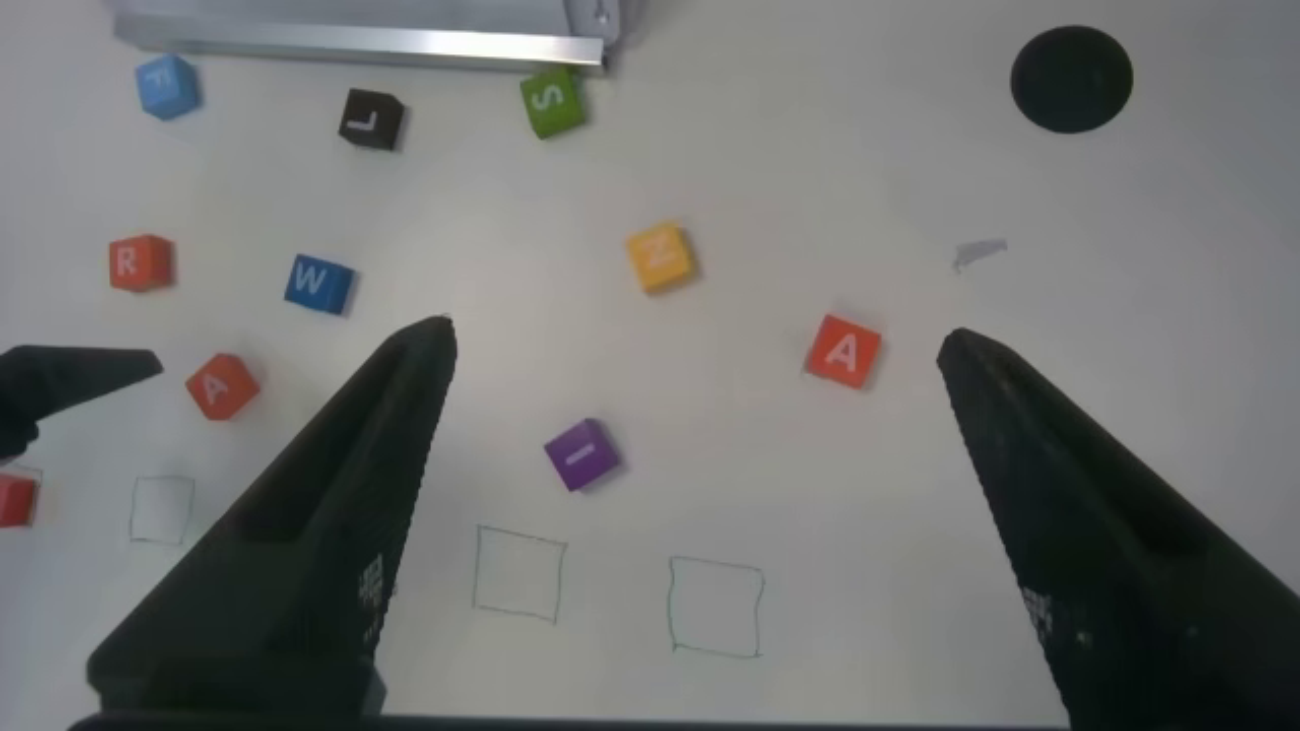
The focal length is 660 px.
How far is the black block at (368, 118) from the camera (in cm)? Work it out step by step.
True span ≈ 3.4 cm
Edges: (344, 113), (401, 127)
Span in the image = √((401 − 344)² + (127 − 113)²) = 59 px
Depth = focal length × true span / span in the image = 660 × 3.4 / 59 = 38.0 cm
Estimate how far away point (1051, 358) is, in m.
0.337
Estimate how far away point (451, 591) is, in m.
0.374
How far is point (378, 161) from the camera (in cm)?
40.4
